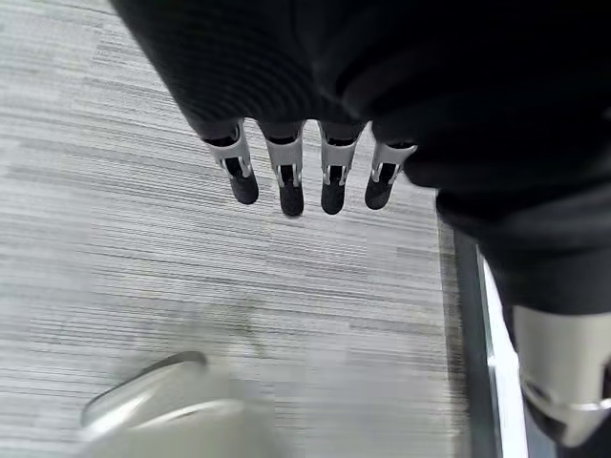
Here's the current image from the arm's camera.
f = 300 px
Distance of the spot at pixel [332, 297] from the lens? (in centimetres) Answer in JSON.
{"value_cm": 57.6}
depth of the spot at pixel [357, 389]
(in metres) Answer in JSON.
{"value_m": 0.540}
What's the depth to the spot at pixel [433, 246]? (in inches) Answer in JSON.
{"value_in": 25.7}
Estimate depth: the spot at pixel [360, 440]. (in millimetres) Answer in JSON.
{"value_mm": 517}
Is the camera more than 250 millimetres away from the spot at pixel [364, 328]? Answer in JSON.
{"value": true}
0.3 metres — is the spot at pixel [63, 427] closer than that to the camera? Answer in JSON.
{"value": false}
